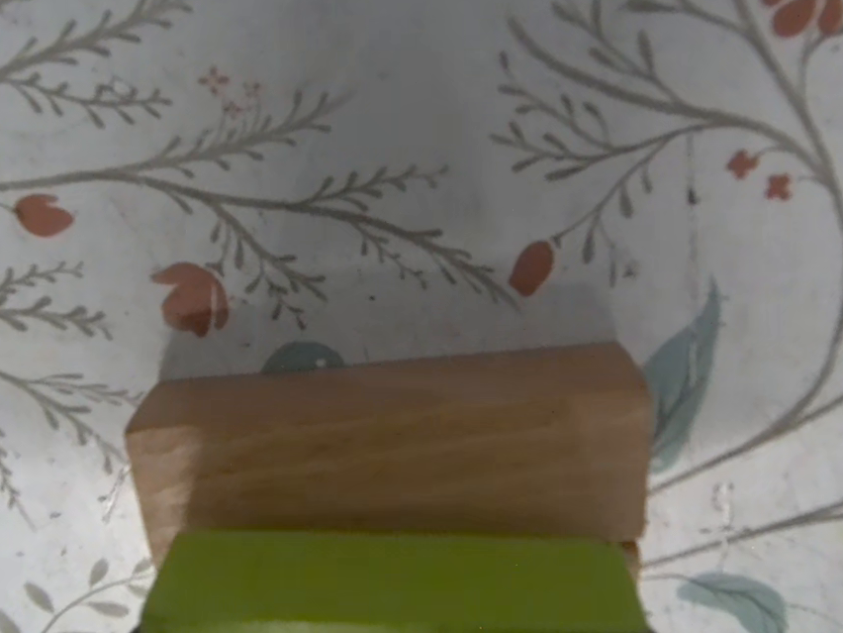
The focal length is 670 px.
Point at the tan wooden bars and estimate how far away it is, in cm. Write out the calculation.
Position in the image: (394, 443)
Endpoints: (129, 461), (651, 444)
Apparent span = √((651 − 129)² + (461 − 444)²) = 522 px
Actual span ≈ 7.5 cm
Distance = focal length × actual span ÷ apparent span = 670 × 7.5 ÷ 522 = 9.6 cm
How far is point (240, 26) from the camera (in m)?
0.09
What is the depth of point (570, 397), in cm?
9.4
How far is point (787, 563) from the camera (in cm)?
12.0
